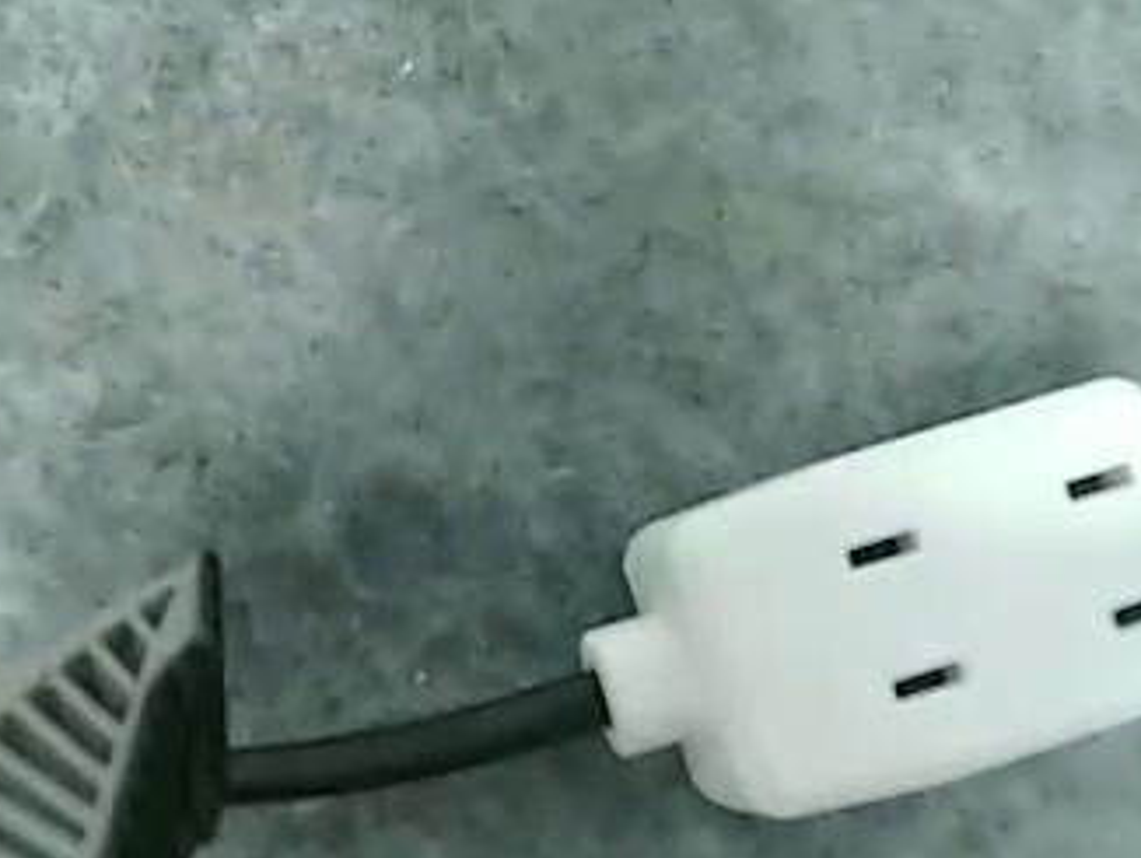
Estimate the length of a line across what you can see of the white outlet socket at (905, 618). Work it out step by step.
Real size ~ 3.0 cm
Opposite edges: (849, 451), (958, 777)
Apparent size = sqrt((958 - 849)**2 + (777 - 451)**2) = 344 px
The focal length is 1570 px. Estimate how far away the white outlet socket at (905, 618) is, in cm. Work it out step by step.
Distance = focal length * real size / apparent size = 1570 * 3.0 / 344 = 13.7 cm
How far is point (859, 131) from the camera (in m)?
0.169
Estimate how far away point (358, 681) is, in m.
0.153
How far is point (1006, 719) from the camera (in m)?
0.139
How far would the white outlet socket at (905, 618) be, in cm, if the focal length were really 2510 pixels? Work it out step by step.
Distance = focal length * real size / apparent size = 2510 * 3.0 / 344 = 21.9 cm
